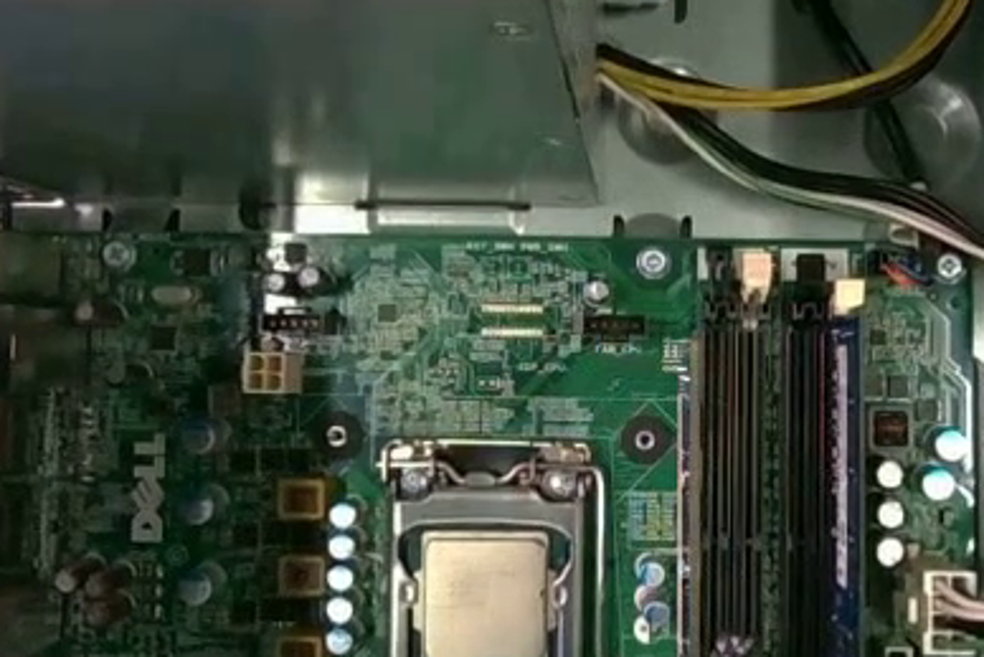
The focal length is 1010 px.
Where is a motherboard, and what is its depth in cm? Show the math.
Location: (374, 508)
Edge pixels: (26, 567), (928, 576)
Apparent span = √((928 − 26)² + (576 − 567)²) = 902 px
Physical span ≈ 21.5 cm
Distance = focal length × physical span ÷ apparent span = 1010 × 21.5 ÷ 902 = 24.1 cm
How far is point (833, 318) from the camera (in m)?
0.236
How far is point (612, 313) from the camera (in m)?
0.247
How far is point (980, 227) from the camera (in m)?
0.255
